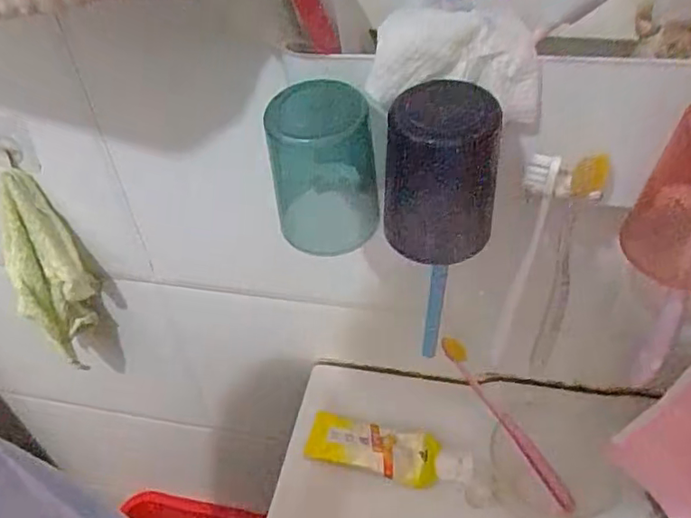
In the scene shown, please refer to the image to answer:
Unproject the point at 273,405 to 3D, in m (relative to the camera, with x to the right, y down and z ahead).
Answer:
(-0.100, 0.202, 0.759)

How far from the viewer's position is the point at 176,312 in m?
0.64

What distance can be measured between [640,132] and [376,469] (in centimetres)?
38.3

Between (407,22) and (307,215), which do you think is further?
(307,215)

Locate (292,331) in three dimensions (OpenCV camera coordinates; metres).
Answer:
(-0.061, 0.083, 0.629)

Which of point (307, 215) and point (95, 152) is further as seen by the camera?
point (95, 152)

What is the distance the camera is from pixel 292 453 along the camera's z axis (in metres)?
0.55

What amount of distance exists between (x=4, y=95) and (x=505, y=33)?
429mm

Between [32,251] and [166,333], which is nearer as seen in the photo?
[32,251]

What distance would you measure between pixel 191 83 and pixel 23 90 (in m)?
0.17

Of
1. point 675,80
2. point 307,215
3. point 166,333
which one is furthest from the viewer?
point 166,333

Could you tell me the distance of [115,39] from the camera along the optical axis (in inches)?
15.98

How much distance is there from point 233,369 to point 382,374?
21.5 centimetres

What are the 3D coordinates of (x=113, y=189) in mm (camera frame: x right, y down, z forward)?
(-229, -68, 535)

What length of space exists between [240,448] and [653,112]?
72.5 centimetres

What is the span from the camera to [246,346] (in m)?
0.68

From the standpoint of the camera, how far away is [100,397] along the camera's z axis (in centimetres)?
78.8

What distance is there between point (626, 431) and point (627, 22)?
0.30 m

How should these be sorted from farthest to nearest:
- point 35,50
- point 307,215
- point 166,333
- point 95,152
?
point 166,333, point 95,152, point 35,50, point 307,215

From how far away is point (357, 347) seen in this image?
630 millimetres

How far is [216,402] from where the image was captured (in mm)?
776

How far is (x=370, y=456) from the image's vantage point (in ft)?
1.80

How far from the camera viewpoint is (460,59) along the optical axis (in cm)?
29.4
